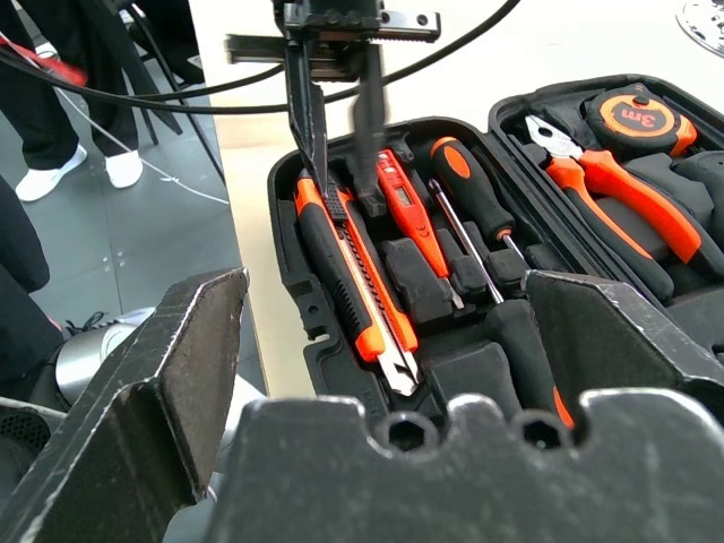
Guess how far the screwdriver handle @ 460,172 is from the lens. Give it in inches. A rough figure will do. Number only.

11

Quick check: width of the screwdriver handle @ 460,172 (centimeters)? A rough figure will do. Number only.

2

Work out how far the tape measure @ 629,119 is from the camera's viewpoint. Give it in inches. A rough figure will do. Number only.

11

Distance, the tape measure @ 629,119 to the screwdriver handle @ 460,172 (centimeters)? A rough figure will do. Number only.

12

